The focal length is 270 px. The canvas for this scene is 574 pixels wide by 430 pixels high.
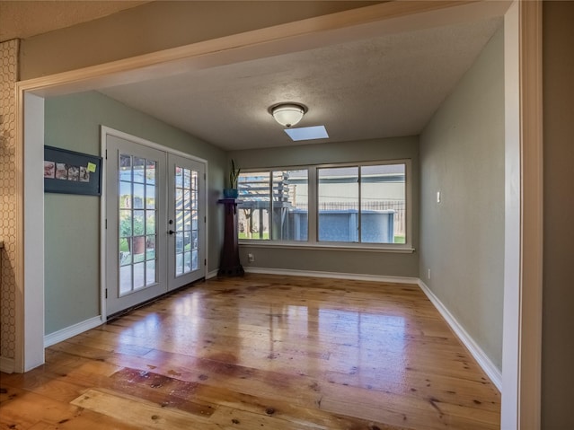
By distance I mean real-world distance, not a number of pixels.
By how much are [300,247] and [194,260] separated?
1.78m

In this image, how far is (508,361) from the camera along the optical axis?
113cm

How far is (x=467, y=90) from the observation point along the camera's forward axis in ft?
7.58

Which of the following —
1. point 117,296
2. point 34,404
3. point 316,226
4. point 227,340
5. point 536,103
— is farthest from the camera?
point 316,226

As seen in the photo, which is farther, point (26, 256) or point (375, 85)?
point (375, 85)

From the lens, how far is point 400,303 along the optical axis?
334 centimetres

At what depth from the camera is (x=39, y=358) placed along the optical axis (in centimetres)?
200

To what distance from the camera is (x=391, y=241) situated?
4432 millimetres

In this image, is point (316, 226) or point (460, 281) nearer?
point (460, 281)

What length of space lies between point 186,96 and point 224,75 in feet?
2.13

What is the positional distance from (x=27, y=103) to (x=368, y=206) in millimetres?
4184

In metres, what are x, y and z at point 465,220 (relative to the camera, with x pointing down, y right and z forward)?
(0.05, 1.54, 2.37)

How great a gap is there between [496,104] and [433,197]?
5.73 feet

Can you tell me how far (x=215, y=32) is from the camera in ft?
4.67

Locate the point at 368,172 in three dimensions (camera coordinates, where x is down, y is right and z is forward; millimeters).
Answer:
(-698, 1354, 4545)

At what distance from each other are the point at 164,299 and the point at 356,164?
3.49 meters

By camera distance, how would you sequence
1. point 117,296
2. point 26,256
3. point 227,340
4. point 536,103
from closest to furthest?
point 536,103
point 26,256
point 227,340
point 117,296

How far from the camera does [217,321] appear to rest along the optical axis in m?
2.82

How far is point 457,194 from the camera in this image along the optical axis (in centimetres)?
256

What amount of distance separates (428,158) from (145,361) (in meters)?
3.86

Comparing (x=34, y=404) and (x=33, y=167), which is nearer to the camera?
(x=34, y=404)

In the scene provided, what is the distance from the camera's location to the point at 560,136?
1.02m

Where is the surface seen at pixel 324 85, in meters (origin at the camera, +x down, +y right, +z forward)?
(-1.21, 0.35, 2.57)
